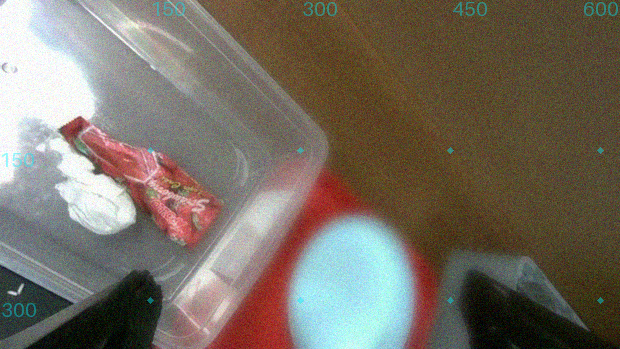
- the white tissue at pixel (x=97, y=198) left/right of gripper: left
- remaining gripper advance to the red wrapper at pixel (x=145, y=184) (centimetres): 16.0
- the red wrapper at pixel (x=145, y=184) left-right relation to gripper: left
